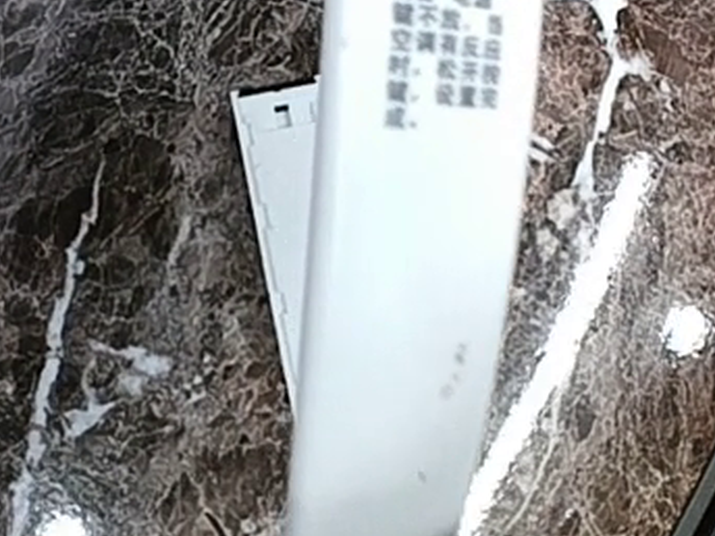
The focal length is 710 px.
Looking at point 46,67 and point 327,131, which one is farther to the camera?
point 46,67

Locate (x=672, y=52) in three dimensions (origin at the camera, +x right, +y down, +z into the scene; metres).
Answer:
(0.125, -0.081, 0.253)

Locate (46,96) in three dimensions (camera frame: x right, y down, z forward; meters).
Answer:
(-0.109, -0.060, 0.229)

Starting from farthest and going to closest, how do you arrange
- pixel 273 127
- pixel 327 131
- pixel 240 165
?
pixel 240 165
pixel 273 127
pixel 327 131

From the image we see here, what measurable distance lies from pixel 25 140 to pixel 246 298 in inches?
3.76

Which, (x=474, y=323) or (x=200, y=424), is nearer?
(x=474, y=323)

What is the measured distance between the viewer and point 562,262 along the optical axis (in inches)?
9.47

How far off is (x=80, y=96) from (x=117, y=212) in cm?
4.4

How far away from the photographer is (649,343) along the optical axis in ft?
0.79

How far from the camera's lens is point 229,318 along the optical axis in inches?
8.99

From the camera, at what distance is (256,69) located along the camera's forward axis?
0.24 meters

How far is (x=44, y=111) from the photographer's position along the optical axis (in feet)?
0.75

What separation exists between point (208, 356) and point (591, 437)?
13.3cm

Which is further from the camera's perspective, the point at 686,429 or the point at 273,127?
the point at 686,429

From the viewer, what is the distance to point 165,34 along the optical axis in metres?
0.23

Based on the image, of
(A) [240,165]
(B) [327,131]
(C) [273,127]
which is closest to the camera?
(B) [327,131]

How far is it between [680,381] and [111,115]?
0.22 metres

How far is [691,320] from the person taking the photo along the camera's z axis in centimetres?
24.3

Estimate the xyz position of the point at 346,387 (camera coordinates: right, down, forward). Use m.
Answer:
(-0.001, 0.015, 0.087)

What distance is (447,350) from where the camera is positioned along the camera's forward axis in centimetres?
9.0

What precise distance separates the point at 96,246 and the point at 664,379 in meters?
0.20

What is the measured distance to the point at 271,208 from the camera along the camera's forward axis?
209mm

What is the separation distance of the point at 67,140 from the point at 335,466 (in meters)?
0.18
